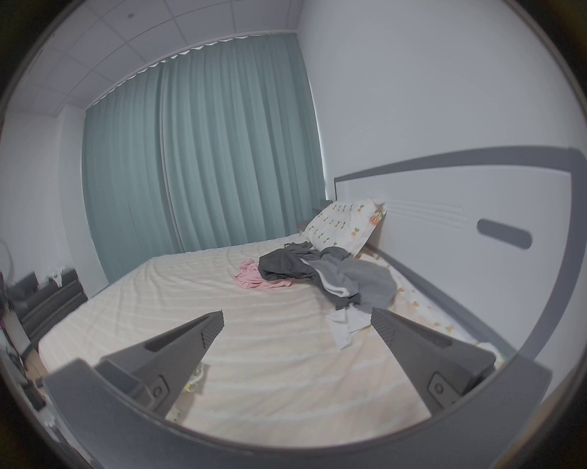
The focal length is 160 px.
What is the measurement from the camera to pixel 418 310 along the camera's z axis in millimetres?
375

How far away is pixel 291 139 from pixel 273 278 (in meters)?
1.48

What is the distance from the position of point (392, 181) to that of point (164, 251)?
220.3cm

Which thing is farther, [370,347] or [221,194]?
[221,194]

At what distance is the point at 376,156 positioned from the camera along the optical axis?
2.285 ft

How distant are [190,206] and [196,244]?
0.41 meters

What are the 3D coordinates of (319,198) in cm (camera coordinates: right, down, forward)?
(29.6, -41.1, 174.6)

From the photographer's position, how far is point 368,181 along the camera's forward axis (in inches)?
31.24

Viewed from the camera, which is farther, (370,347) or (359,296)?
(359,296)

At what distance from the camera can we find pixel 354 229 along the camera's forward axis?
0.75 metres

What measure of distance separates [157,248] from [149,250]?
14.3 cm

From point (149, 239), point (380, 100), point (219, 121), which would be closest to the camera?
point (380, 100)

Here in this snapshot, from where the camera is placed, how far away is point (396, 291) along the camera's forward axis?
46.2 cm

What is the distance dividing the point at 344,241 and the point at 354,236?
0.06 meters

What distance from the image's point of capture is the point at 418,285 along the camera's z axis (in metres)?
0.49

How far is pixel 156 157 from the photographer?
1.28 m

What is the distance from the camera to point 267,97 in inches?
53.50

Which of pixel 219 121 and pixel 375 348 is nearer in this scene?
pixel 375 348

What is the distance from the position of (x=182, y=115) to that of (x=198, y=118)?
8.44 inches

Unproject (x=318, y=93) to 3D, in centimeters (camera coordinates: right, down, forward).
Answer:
(25.4, -142.0, 124.7)

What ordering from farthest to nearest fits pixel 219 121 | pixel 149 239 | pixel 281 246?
pixel 149 239, pixel 219 121, pixel 281 246

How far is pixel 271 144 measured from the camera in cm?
149.9

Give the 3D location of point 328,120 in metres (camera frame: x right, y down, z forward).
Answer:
(0.317, -1.024, 1.206)
